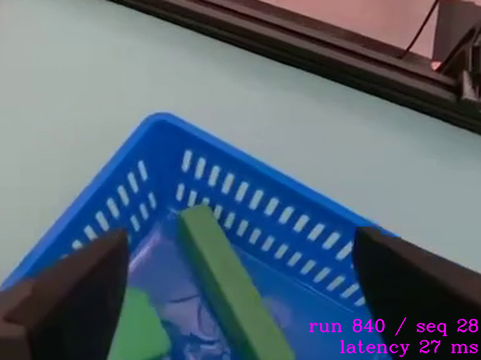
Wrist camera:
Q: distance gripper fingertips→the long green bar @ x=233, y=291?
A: around 2.5 inches
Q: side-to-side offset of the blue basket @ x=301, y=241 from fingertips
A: 1.2 inches right
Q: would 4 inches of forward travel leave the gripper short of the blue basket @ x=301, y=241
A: no
